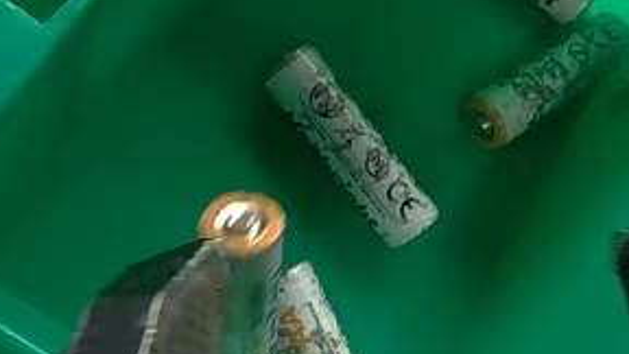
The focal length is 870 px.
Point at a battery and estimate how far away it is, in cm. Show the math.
Location: (396, 204)
Endpoints: (284, 61), (418, 234)
Span in the image = √((418 - 284)² + (234 - 61)²) = 219 px
Physical span ≈ 4.8 cm
Distance = focal length × physical span / span in the image = 870 × 4.8 / 219 = 19.1 cm
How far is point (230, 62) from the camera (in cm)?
19.5
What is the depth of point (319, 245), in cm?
19.3
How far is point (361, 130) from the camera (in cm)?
18.8
